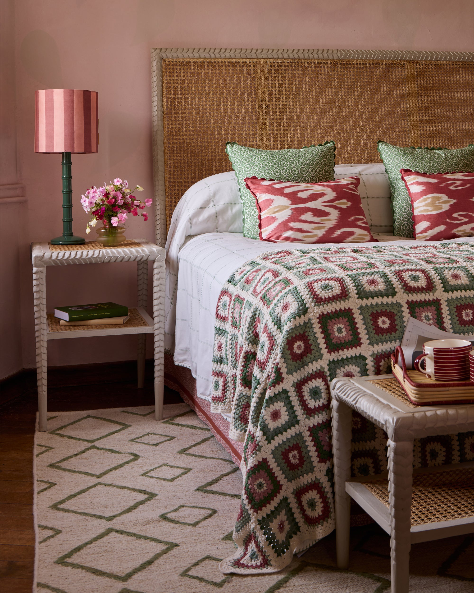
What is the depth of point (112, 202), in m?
2.551
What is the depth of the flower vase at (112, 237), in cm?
257.8
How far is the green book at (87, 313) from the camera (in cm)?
251.4
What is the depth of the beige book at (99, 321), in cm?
251.0
